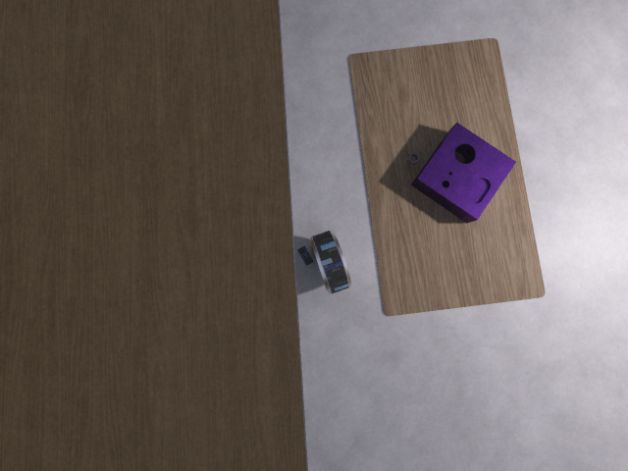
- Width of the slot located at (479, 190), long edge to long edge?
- Around 2 centimetres
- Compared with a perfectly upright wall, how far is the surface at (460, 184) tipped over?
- Around 90°
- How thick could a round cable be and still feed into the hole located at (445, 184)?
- Around 1 centimetre
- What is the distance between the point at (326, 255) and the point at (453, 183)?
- Around 22 centimetres
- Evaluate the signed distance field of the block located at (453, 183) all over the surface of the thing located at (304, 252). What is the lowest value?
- Around 19 centimetres
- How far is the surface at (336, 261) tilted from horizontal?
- Around 3°
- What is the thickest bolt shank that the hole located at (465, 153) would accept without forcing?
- Around 3 centimetres
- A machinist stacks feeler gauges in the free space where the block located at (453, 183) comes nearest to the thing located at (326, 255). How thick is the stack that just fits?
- Around 15 centimetres
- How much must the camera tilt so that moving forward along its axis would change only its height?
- Around 6°
